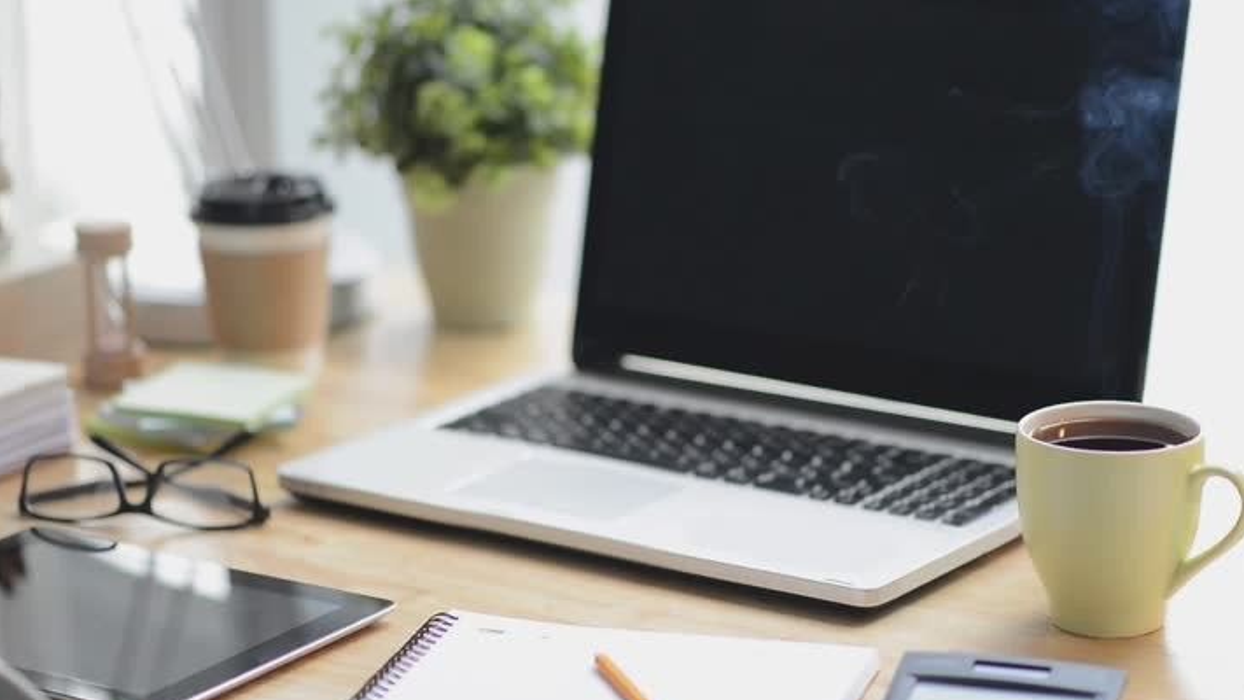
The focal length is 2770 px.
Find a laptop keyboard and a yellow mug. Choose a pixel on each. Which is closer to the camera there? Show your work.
Laptop keyboard: at (754, 455), depth ≈ 138.1 cm
Yellow mug: at (1115, 511), depth ≈ 117.6 cm
Depths: 117.6 < 138.1
Answer: yellow mug
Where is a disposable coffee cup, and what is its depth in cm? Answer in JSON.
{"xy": [266, 268], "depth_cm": 154.7}
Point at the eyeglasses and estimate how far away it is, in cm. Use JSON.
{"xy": [146, 490], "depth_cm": 138.3}
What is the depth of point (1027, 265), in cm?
136.2
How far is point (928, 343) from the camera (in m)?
1.396
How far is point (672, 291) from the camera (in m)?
1.472
